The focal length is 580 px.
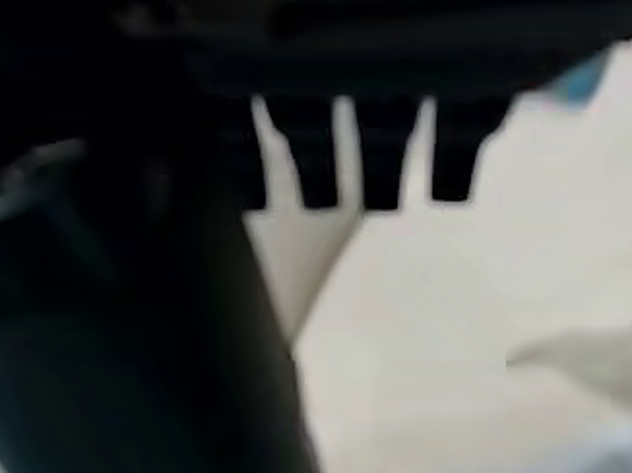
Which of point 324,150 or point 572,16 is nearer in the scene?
point 572,16

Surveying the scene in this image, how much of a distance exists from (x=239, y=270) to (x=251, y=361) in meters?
0.013

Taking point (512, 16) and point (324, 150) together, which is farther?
point (324, 150)

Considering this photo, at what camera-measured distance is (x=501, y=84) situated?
63 mm

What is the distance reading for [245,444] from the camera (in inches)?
3.19

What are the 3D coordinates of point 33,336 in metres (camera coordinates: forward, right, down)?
(0.066, -0.030, 0.011)

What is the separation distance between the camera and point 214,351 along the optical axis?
75 millimetres

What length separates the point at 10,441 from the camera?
7.6 cm

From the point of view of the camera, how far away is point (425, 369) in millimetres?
360

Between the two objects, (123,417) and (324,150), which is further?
(324,150)

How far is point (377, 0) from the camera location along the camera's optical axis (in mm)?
53

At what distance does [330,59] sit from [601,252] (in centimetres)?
27.8

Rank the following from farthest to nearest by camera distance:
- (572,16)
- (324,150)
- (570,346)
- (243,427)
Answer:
(570,346)
(324,150)
(243,427)
(572,16)

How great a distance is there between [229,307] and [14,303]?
0.076 feet

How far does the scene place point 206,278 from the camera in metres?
0.072

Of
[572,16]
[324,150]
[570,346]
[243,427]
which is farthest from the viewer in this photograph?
[570,346]

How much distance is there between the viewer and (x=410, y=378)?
367mm

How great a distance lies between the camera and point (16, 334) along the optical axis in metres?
0.066

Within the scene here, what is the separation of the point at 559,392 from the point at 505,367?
0.118 feet

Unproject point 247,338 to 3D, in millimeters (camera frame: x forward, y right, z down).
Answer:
(79, -9, 13)

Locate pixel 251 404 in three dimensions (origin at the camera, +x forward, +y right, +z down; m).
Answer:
(0.080, -0.009, 0.022)

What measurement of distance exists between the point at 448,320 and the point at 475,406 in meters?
0.060
